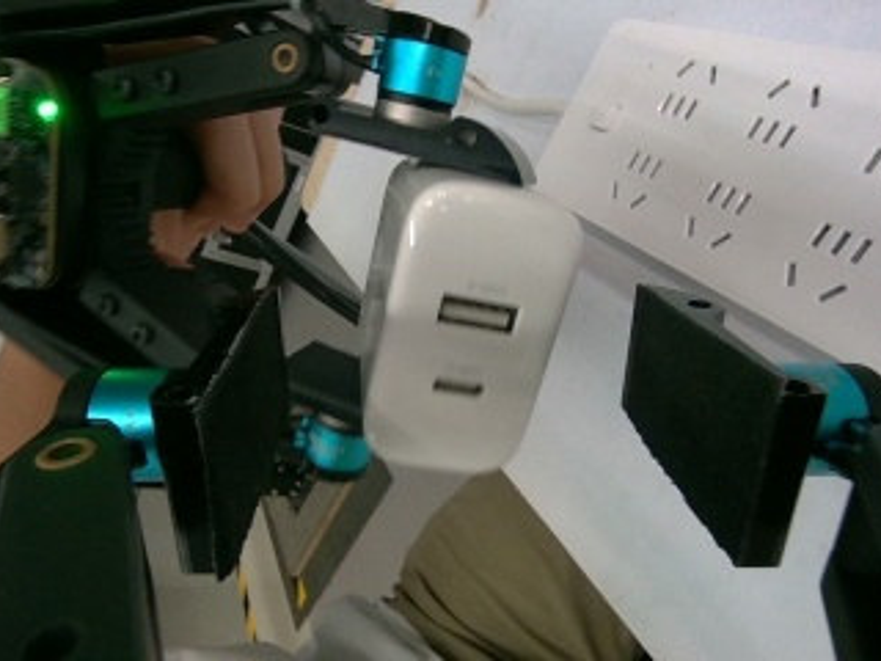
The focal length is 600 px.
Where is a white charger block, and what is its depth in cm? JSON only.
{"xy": [477, 243], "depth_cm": 8.3}
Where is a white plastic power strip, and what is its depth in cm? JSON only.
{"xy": [775, 158], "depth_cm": 20.4}
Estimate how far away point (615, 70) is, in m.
0.267
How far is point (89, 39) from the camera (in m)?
0.123
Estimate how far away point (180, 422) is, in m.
0.066
